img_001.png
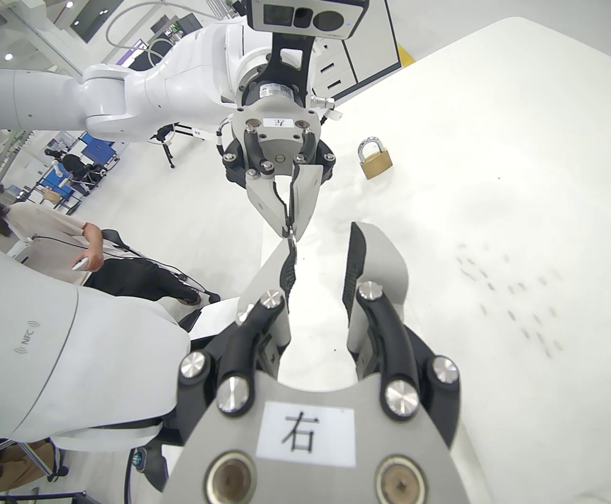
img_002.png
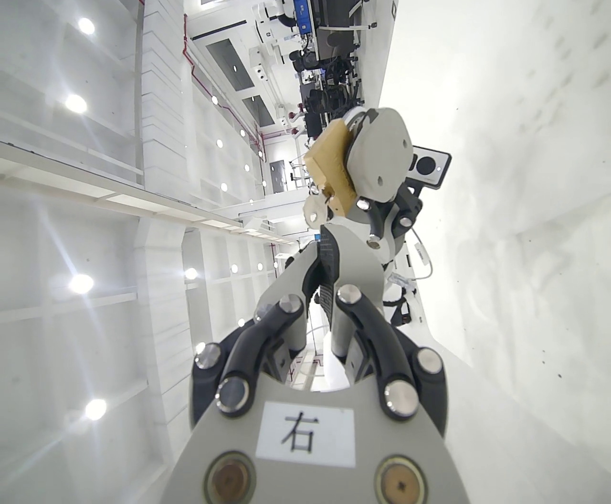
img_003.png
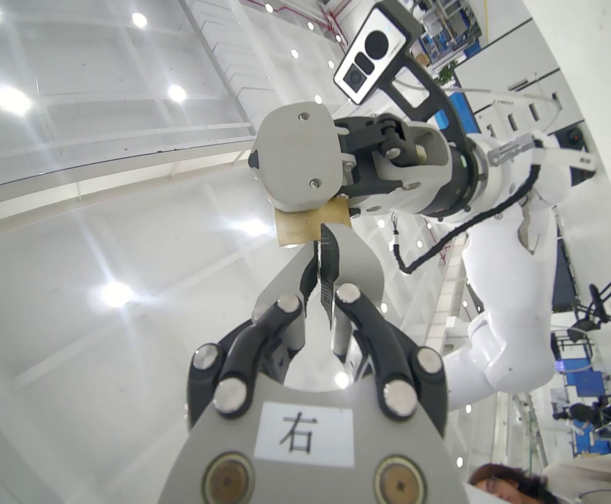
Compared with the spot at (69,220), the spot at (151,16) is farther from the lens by 918 millimetres.
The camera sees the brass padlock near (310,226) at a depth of 126 millimetres.
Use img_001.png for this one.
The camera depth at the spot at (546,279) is 193 millimetres.
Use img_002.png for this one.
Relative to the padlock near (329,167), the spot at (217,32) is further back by 4331 millimetres.
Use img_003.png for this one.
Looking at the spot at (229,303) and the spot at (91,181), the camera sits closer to the spot at (91,181).
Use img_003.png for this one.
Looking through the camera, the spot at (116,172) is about 2552 millimetres away.
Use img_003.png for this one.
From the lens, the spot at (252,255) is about 3881 millimetres away.
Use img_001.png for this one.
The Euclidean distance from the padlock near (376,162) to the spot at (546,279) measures 243 millimetres.
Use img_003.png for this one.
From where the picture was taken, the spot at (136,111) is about 3219 millimetres away.
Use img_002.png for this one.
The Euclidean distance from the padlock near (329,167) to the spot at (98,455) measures 4399 millimetres.
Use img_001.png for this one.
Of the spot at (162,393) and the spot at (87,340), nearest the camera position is the spot at (87,340).
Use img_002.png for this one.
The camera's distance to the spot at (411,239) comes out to 546 millimetres.
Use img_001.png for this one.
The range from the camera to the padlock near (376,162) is 348 millimetres.
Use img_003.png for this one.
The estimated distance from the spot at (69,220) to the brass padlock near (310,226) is 3899 millimetres.
